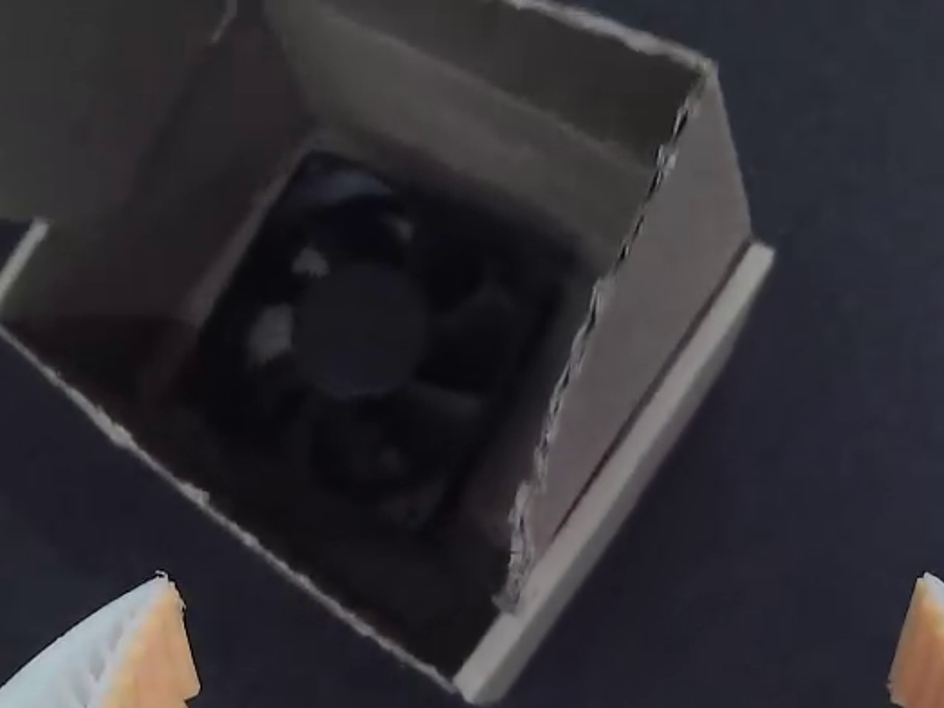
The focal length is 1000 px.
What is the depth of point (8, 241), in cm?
34.6
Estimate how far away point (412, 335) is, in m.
0.288
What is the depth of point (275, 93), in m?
0.297
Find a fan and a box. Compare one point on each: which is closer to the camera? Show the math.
Fan: at (378, 320), depth ≈ 28.9 cm
Box: at (145, 130), depth ≈ 25.2 cm
Comparison: 25.2 < 28.9
Answer: box
